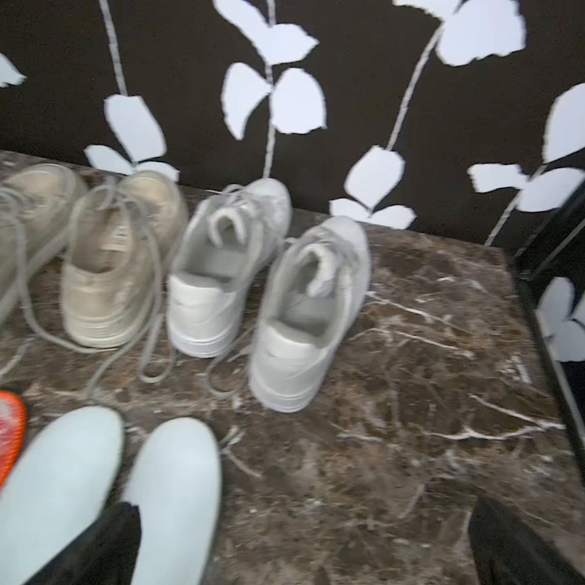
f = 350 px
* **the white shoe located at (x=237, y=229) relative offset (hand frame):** 6.6 cm left, 0.6 cm up, 29.2 cm forward.
